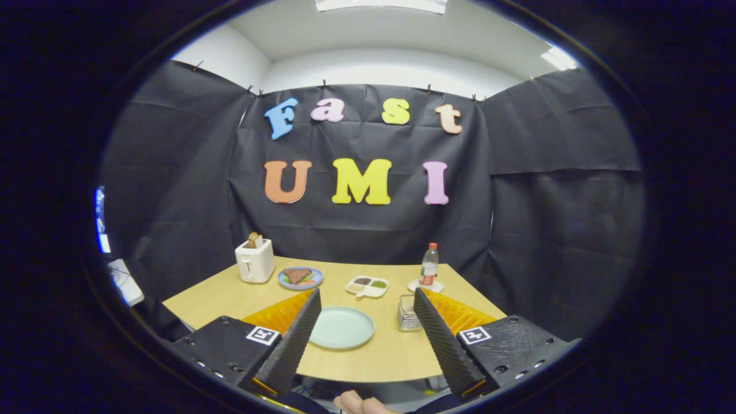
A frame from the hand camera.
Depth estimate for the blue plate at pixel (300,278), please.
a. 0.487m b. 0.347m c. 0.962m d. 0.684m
d

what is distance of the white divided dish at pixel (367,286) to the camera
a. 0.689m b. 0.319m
a

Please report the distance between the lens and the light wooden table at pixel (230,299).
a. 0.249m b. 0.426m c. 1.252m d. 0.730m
b

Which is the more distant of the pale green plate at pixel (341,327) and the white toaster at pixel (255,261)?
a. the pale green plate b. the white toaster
b

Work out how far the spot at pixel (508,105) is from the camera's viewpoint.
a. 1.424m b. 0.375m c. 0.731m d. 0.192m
c

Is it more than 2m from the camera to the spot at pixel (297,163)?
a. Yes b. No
b

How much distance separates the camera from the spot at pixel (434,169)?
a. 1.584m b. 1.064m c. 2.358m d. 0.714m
b

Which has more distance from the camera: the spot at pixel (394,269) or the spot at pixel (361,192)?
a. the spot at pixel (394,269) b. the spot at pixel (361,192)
b

